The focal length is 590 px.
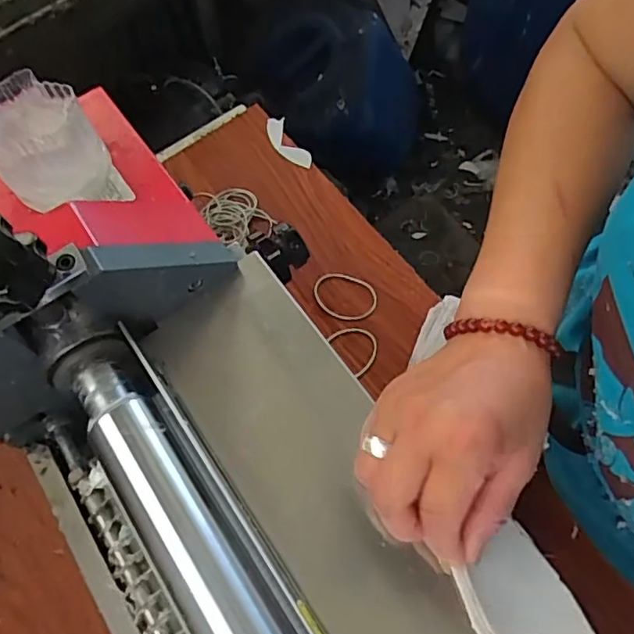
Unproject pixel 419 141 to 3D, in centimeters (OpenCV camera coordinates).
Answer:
(27.0, -46.6, 153.8)

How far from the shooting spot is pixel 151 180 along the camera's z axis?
1.455 feet

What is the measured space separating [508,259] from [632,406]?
0.100 meters

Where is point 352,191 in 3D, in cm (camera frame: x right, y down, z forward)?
(8.8, -30.9, 143.6)

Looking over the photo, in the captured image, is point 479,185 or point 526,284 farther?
point 479,185

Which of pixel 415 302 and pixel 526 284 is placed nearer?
pixel 526 284

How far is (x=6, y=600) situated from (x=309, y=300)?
1.234ft

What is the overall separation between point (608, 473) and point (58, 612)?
44.7 centimetres

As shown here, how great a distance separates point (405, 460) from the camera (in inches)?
11.77

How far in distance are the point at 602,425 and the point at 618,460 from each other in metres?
0.019

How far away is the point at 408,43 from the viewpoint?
145.9 centimetres

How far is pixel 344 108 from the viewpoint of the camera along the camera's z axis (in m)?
1.110

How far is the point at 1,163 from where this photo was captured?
0.393 metres

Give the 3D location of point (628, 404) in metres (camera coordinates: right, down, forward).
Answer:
(0.159, 0.044, 0.309)

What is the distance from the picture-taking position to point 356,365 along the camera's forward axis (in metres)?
0.582

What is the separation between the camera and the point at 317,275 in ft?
2.021

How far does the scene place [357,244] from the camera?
62.7 centimetres

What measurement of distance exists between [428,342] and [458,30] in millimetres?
1490

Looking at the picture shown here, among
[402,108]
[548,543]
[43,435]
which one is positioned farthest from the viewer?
[402,108]

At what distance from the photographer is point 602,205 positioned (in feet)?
1.155

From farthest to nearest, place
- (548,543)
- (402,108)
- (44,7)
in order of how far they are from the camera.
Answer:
(402,108) → (44,7) → (548,543)

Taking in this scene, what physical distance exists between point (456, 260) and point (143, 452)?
115.9 cm

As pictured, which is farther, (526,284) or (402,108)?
(402,108)
